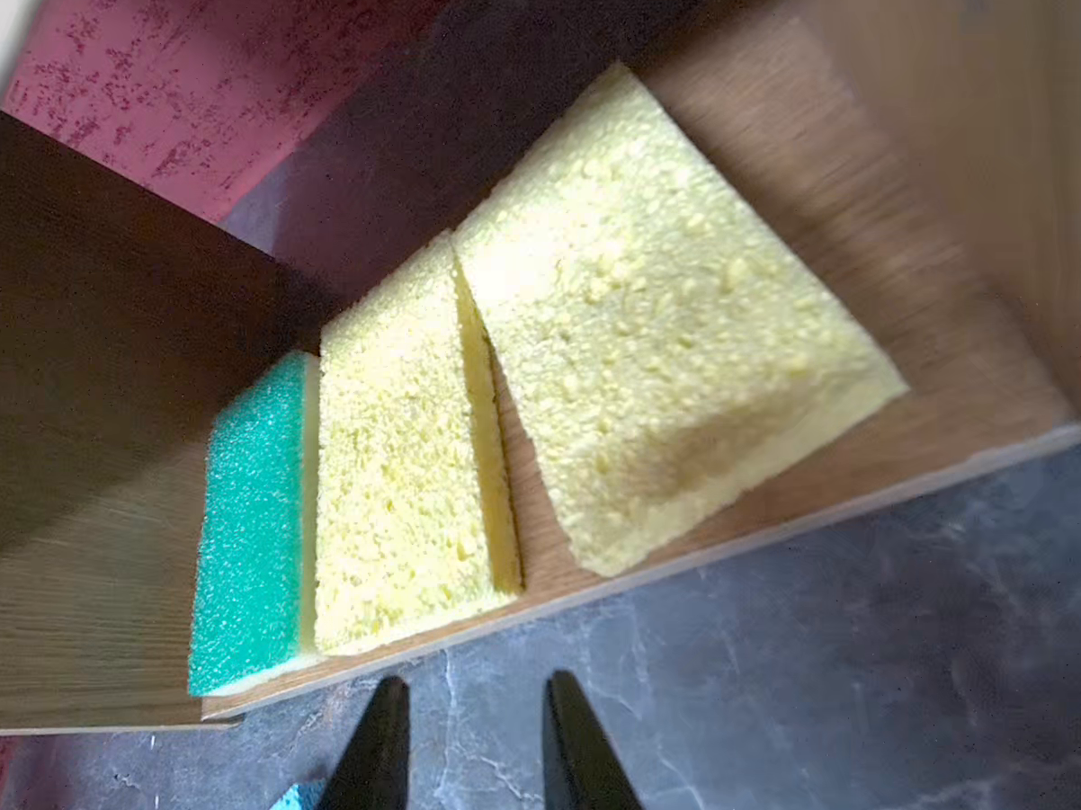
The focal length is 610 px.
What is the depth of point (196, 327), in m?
0.332
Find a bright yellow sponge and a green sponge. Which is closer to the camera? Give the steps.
Bright yellow sponge: pixel (689, 365), depth ≈ 13.8 cm
Green sponge: pixel (252, 635), depth ≈ 21.7 cm
Comparison: 13.8 < 21.7
Closer: bright yellow sponge
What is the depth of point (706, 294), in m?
0.141
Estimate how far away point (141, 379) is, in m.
0.294
